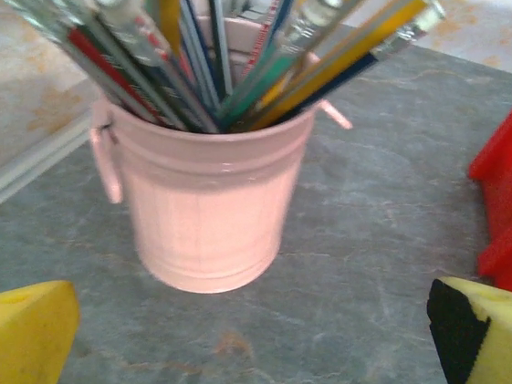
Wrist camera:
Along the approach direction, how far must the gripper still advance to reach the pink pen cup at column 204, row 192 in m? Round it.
0.05 meters
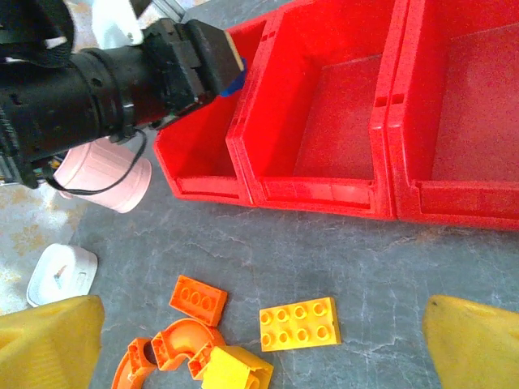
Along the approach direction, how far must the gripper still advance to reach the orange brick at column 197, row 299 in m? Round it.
0.16 meters
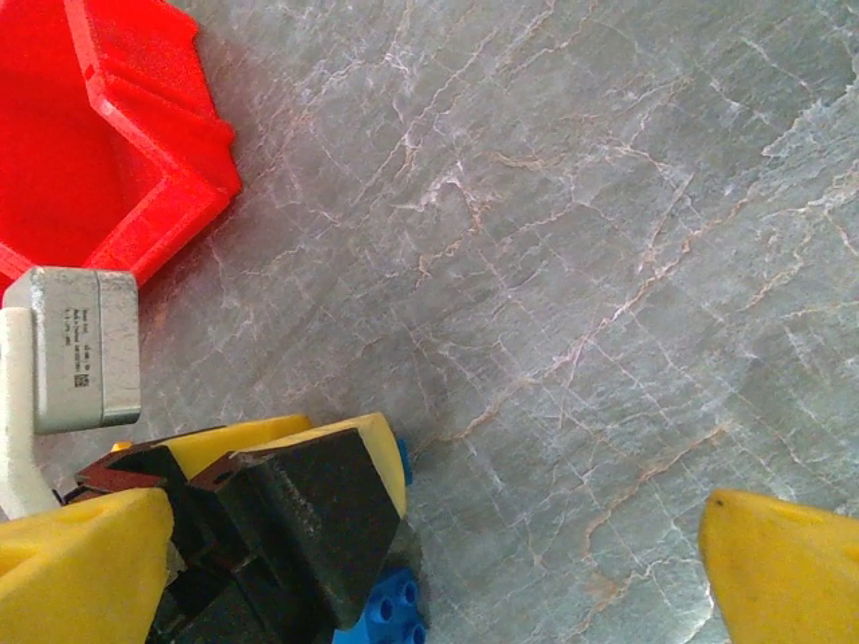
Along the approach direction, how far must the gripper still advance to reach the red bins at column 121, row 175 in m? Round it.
0.29 meters
